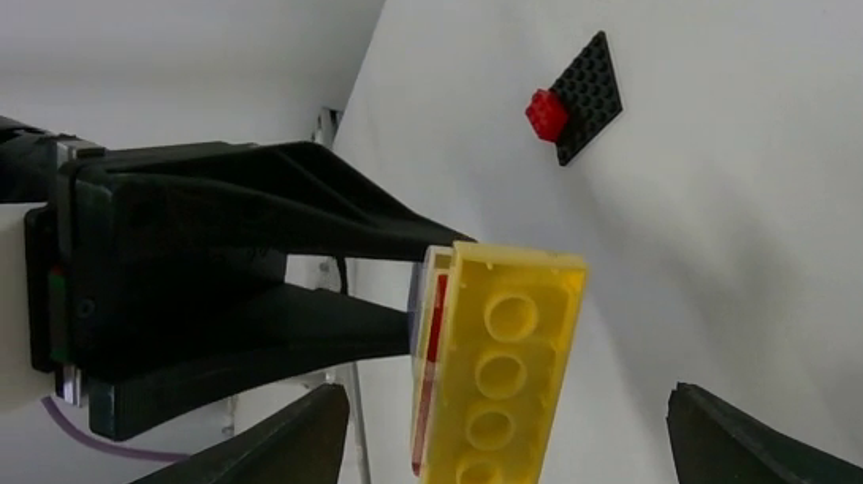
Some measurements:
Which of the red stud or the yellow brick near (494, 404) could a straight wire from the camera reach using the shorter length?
The yellow brick.
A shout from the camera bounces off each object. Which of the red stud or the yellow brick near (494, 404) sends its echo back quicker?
The yellow brick.
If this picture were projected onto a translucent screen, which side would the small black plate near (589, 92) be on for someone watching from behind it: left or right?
Left.
